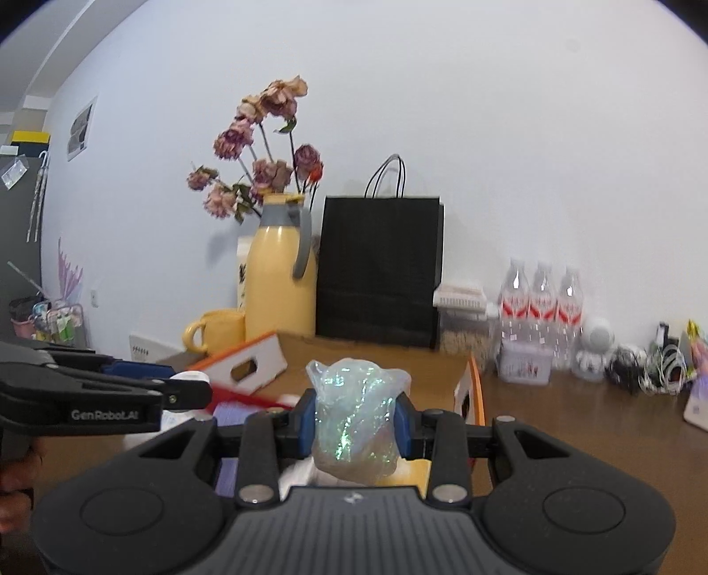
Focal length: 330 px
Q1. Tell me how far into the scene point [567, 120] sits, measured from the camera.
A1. 21 inches.

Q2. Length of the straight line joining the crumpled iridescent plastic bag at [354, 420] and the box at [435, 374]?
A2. 15 inches.

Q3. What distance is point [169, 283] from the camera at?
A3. 41 inches.

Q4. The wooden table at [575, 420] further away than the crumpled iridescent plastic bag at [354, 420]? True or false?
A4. True.

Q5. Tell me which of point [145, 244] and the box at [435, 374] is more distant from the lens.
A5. Point [145, 244].

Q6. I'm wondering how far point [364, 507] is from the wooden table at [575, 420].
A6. 20 inches.

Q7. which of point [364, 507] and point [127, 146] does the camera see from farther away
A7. Point [127, 146].

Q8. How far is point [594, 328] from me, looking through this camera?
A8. 22 inches.

